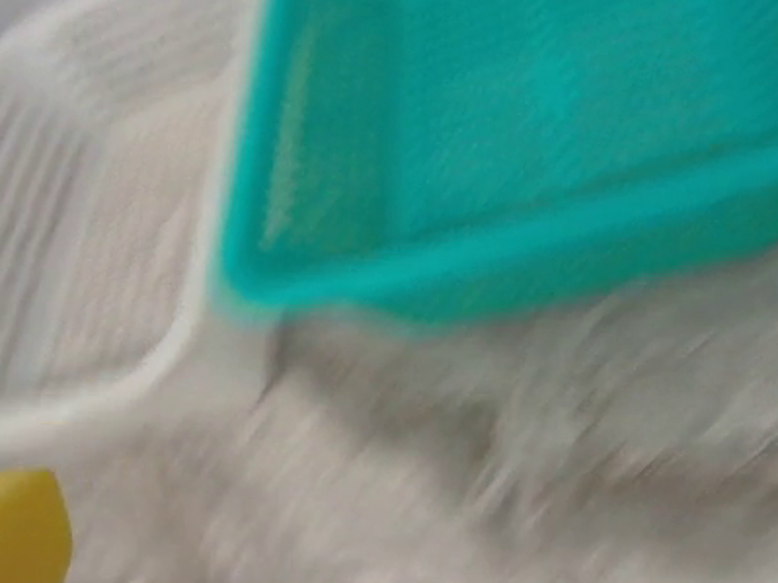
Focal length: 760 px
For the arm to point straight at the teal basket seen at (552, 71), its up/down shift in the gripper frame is 0.045 metres down.
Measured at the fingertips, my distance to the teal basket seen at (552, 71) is 0.373 metres.
